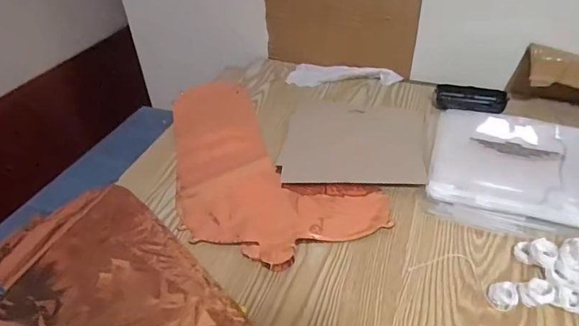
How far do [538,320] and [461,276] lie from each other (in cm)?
8.0

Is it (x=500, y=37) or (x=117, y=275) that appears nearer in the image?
(x=117, y=275)

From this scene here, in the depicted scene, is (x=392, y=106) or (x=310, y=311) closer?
(x=310, y=311)

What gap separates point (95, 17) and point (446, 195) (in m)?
1.22

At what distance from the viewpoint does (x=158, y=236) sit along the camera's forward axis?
1.753 ft

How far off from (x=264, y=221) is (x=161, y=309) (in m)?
0.15

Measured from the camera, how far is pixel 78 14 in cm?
128.7

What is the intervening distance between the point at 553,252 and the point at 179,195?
45.4cm

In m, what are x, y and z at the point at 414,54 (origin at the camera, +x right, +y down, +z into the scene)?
(0.230, -0.200, 0.809)

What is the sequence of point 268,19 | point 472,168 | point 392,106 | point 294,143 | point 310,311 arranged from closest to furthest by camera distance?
point 310,311 → point 472,168 → point 294,143 → point 392,106 → point 268,19

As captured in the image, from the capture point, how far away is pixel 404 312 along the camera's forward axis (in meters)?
0.44

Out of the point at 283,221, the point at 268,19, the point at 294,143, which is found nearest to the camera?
the point at 283,221

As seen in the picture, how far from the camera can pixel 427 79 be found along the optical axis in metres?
0.83

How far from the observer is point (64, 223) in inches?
22.64

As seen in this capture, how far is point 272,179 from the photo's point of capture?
1.987 feet

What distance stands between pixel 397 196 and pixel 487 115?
270 mm

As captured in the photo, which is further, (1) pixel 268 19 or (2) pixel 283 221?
(1) pixel 268 19

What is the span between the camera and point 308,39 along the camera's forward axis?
85.8 centimetres

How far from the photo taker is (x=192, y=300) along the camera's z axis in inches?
18.06

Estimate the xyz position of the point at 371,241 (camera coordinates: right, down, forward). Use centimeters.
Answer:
(9.6, 9.1, 51.0)

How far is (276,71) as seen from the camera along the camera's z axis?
87.8 cm

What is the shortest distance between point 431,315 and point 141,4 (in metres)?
0.97

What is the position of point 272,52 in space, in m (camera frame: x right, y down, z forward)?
(-0.036, -0.230, 0.911)
